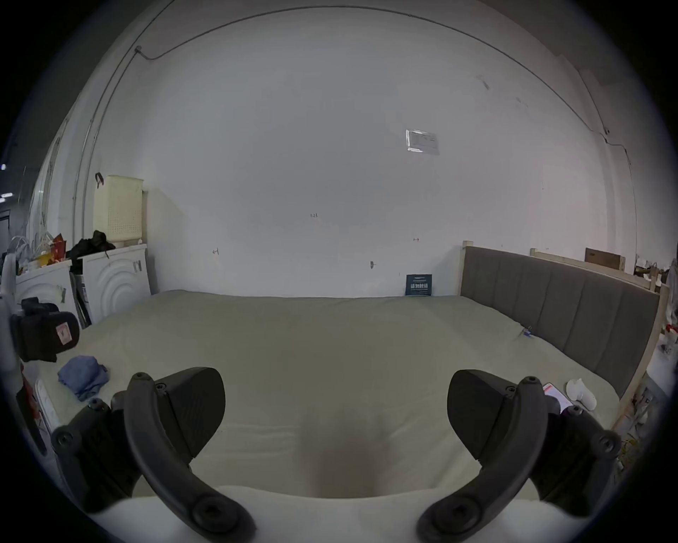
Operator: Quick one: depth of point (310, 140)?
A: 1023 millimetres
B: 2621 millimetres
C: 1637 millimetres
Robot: A: 1023 millimetres
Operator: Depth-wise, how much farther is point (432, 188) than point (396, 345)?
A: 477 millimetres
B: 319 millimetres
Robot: A: 477 millimetres
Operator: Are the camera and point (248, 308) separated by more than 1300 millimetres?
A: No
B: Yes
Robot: A: No
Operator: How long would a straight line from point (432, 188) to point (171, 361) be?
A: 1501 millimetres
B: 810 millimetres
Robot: A: 1501 millimetres
